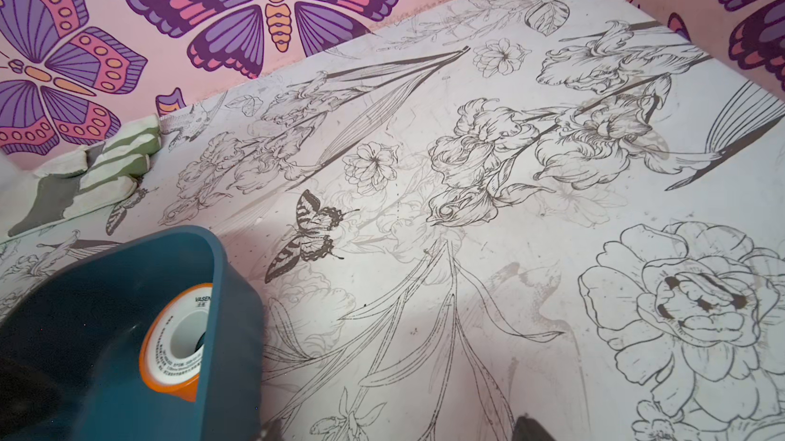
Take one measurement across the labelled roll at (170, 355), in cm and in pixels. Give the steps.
Physical span ~ 6.4 cm
Endpoints: (165, 393), (181, 292)
Span in the image = sqrt((181 - 165)**2 + (393 - 292)**2) = 102 px
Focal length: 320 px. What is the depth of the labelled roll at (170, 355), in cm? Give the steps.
Distance = focal length * physical span / span in the image = 320 * 6.4 / 102 = 20.1 cm
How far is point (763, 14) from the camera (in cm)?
26.8
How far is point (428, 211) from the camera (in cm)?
25.3
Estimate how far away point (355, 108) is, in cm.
35.1
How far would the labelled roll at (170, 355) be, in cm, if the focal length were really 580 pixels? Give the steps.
Distance = focal length * physical span / span in the image = 580 * 6.4 / 102 = 36.4 cm
